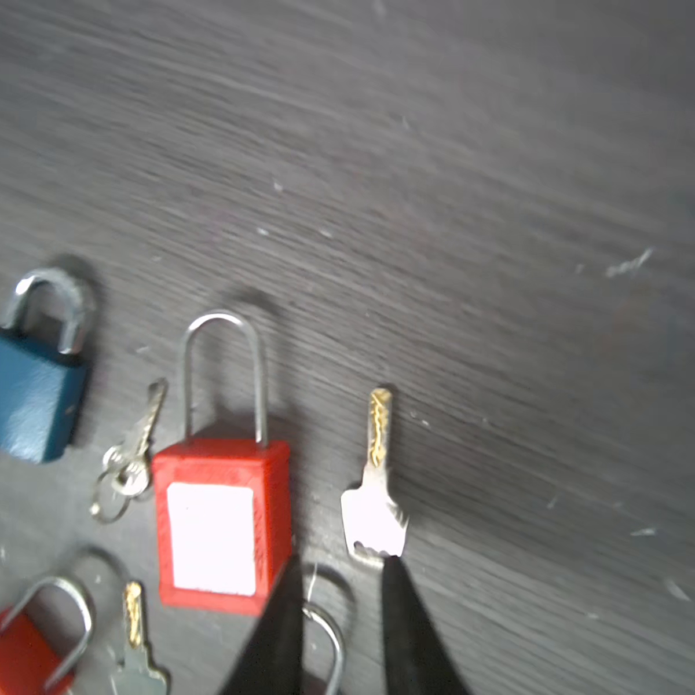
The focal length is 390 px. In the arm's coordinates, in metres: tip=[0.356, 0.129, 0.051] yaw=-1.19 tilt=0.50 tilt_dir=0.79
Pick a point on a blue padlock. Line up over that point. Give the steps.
Blue padlock: pixel (29, 387)
Spot straight below the gripper: (362, 515)
Gap right in the image ~ -0.114 m
Gap up in the image ~ 0.037 m
Image right, in the arm's axes = (cos(yaw), sin(yaw)) = (cos(-1.19), sin(-1.19)) = (0.372, -0.928)
Image up, in the arm's axes = (-sin(yaw), cos(yaw)) = (0.928, 0.372)
Move = gap right * image right + gap up * image up = -0.114 * (0.372, -0.928) + 0.037 * (0.928, 0.372) = (-0.008, 0.120) m
Goal = tip + move = (0.356, 0.129) + (-0.008, 0.120) = (0.348, 0.249) m
Length of the move = sqrt((-0.008)**2 + 0.120**2) = 0.120 m
Already lined up (within 0.02 m)? 0.120 >= 0.02, so no
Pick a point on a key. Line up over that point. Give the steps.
Key: pixel (376, 522)
Spot straight below the gripper: (362, 515)
Gap right in the image ~ 0.004 m
Gap up in the image ~ -0.003 m
Image right, in the arm's axes = (cos(yaw), sin(yaw)) = (cos(-1.19), sin(-1.19)) = (0.372, -0.928)
Image up, in the arm's axes = (-sin(yaw), cos(yaw)) = (0.928, 0.372)
Move = gap right * image right + gap up * image up = 0.004 * (0.372, -0.928) + (-0.003) * (0.928, 0.372) = (-0.001, -0.005) m
Goal = tip + move = (0.356, 0.129) + (-0.001, -0.005) = (0.355, 0.124) m
Length of the move = sqrt((-0.001)**2 + (-0.005)**2) = 0.005 m
Already lined up (within 0.02 m)? 0.005 < 0.02, so yes
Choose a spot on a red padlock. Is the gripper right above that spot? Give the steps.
Red padlock: pixel (222, 481)
Spot straight below the gripper: (362, 515)
Gap right in the image ~ -0.040 m
Gap up in the image ~ 0.013 m
Image right, in the arm's axes = (cos(yaw), sin(yaw)) = (cos(-1.19), sin(-1.19)) = (0.372, -0.928)
Image up, in the arm's axes = (-sin(yaw), cos(yaw)) = (0.928, 0.372)
Move = gap right * image right + gap up * image up = -0.040 * (0.372, -0.928) + 0.013 * (0.928, 0.372) = (-0.003, 0.042) m
Goal = tip + move = (0.356, 0.129) + (-0.003, 0.042) = (0.353, 0.171) m
Length of the move = sqrt((-0.003)**2 + 0.042**2) = 0.042 m
Lined up (within 0.02 m)? 0.042 >= 0.02, so no
